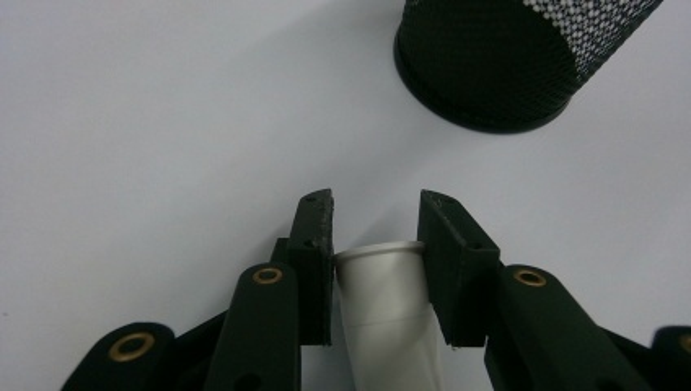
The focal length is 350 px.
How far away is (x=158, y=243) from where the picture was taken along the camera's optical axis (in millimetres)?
120

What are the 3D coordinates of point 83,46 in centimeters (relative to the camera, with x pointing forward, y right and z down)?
(15.8, -11.7, -6.7)

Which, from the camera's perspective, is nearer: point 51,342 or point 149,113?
point 51,342

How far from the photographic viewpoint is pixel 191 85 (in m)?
0.151

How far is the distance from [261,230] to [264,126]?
45 mm

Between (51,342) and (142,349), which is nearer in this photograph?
(142,349)

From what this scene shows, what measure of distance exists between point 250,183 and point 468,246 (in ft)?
0.285

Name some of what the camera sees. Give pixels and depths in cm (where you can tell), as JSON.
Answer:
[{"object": "mesh cup", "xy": [522, 57]}, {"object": "white tube", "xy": [383, 302], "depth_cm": 8.1}]

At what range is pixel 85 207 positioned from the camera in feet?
0.407

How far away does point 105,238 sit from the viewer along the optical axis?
120mm

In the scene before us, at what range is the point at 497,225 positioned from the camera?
0.130 meters

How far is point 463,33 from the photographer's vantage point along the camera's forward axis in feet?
0.401

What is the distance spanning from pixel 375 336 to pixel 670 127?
0.169 meters

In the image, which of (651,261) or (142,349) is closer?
(142,349)

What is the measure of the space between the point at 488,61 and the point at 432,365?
10.2 centimetres

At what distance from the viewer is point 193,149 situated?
0.449 ft

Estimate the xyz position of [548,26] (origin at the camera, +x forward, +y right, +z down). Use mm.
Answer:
(108, 63, -52)

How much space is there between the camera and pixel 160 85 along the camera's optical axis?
0.492ft
